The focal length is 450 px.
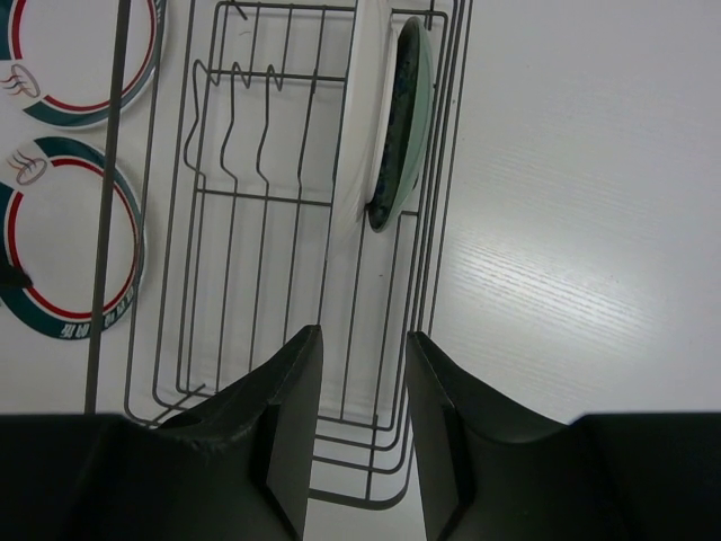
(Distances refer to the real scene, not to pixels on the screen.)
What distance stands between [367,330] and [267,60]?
10.44 inches

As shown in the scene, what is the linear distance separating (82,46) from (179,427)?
51.1cm

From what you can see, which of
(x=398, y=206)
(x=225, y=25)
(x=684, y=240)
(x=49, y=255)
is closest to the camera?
(x=398, y=206)

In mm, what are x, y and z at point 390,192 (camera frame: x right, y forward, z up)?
(13, 278, 52)

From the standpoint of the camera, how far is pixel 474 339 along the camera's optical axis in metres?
0.392

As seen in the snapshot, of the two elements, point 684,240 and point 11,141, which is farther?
point 11,141

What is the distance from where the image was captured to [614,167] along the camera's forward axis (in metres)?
0.370

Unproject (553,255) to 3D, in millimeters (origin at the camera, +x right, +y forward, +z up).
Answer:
(159, 380, 18)

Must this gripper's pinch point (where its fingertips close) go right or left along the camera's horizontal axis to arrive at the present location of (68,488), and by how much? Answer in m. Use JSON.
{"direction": "left", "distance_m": 0.018}

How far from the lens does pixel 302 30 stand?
1.312 feet

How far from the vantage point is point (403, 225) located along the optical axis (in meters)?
0.395

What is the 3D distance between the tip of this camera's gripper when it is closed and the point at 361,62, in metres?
0.143

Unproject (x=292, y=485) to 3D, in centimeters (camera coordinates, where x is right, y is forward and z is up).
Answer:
(-1.6, 9.5, -4.5)

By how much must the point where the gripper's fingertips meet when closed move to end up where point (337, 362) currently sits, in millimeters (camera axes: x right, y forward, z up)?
(-26, 260, -58)

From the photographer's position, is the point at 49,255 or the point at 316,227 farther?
the point at 49,255

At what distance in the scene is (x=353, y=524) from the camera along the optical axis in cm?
41.7

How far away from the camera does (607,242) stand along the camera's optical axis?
373mm

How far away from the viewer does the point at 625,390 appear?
376mm

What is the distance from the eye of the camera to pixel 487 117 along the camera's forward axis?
38.3 centimetres

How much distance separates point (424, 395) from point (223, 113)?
1.287 feet

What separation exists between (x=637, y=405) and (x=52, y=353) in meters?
0.567

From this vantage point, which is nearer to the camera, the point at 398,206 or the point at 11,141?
the point at 398,206

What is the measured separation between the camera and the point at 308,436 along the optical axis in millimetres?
118

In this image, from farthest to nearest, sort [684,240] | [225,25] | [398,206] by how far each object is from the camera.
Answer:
[225,25]
[684,240]
[398,206]

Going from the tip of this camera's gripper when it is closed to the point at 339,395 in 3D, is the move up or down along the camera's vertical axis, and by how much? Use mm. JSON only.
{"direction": "down", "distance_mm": 89}

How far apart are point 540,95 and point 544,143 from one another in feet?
0.136
